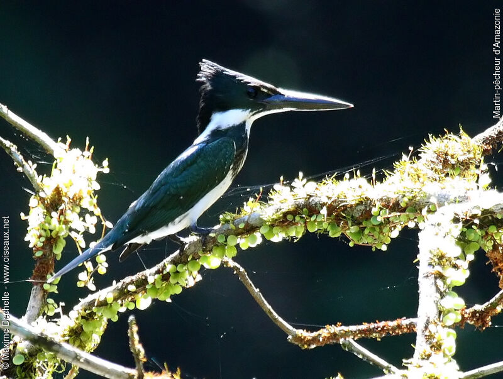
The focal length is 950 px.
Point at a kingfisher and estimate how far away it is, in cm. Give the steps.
Pixel: (204, 159)
Opposite edges: (51, 280), (272, 87)
Size in the image = √((272 - 51)² + (280 - 87)²) = 293 px
True size ≈ 23.0 cm
Distance from the camera = focal length · true size / size in the image = 950 · 23.0 / 293 = 74.6 cm
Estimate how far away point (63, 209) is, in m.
0.643
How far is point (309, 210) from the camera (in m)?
0.604
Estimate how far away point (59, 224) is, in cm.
64.2
